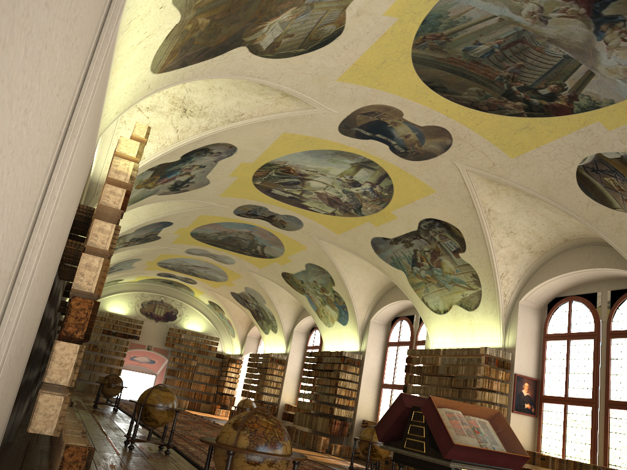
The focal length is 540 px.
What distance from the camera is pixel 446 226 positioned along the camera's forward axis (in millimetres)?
14662

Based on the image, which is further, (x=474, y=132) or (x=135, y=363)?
(x=135, y=363)

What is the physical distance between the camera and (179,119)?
35.4 feet

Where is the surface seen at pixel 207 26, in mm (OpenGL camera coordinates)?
(-1257, 2619, -6463)

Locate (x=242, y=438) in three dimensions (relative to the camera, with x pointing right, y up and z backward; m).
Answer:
(-0.78, -2.13, -6.00)

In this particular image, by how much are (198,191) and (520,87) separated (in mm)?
9592

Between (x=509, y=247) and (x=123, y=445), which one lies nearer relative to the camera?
(x=123, y=445)

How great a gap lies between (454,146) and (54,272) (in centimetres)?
856

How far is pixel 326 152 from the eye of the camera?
13.2 metres

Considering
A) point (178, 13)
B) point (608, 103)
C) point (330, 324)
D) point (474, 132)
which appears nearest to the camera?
point (178, 13)

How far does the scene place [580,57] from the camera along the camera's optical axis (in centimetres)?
851

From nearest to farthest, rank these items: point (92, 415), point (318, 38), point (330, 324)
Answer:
point (318, 38), point (92, 415), point (330, 324)

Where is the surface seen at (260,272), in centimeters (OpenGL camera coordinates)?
(-250, -124, -2566)

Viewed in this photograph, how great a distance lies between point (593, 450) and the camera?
12617 millimetres

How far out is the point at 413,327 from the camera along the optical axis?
2057 cm

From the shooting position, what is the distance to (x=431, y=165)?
1271cm

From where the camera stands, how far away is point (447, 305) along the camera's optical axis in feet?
54.8

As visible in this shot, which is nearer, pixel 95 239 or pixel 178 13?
pixel 178 13

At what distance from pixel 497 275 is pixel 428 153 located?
14.0ft

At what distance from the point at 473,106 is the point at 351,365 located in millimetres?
13986

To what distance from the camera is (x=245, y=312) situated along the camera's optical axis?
3235 cm

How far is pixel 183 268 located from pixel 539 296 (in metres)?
20.1

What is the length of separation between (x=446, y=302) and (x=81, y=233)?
11.4 m
